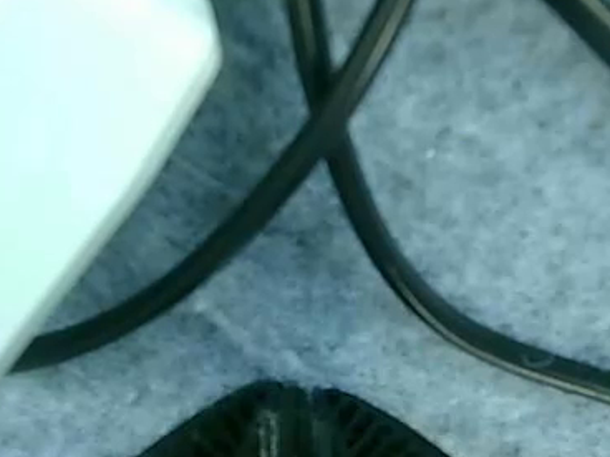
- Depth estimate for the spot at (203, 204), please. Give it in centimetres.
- 12 cm
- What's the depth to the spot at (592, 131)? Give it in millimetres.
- 105 mm
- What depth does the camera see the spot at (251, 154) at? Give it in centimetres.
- 12 cm
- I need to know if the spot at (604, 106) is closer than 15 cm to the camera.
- yes
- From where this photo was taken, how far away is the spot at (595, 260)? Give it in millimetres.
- 114 mm
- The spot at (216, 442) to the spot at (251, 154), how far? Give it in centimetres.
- 4 cm
